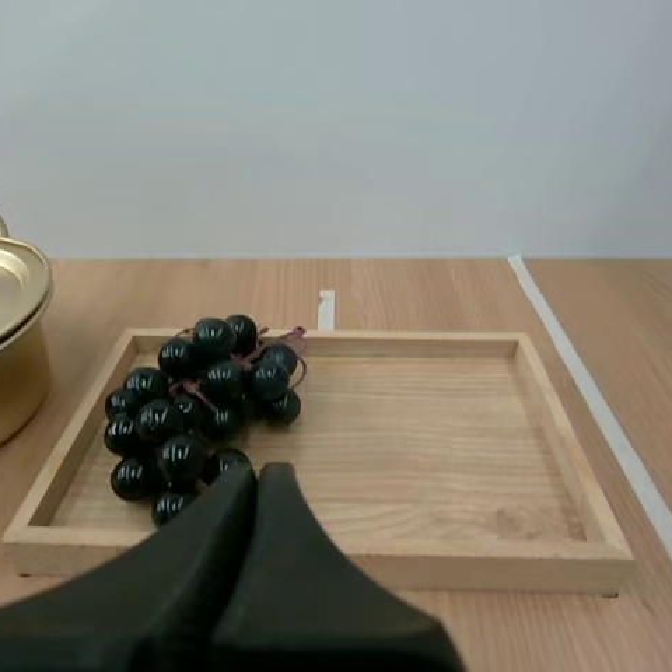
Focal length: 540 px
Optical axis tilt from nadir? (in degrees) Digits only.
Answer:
55
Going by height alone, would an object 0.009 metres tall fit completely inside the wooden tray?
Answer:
yep
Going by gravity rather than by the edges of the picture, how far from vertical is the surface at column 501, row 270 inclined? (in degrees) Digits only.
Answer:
90
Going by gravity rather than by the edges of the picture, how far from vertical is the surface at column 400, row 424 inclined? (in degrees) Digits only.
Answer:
89
